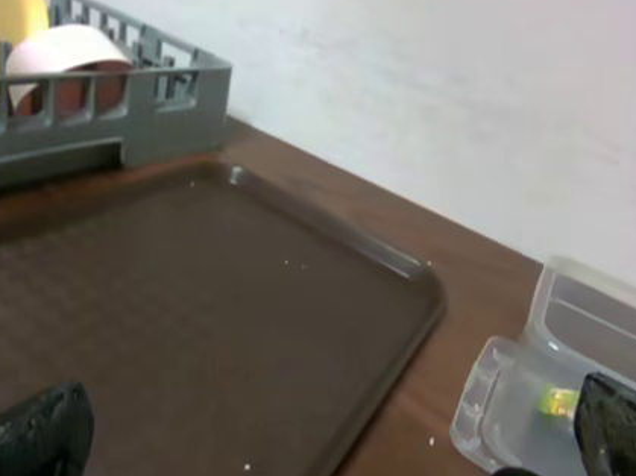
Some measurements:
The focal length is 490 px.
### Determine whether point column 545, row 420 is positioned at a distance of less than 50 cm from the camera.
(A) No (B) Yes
B

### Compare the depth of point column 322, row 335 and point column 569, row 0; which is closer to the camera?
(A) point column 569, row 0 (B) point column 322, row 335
B

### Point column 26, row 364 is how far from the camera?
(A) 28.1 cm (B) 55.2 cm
A

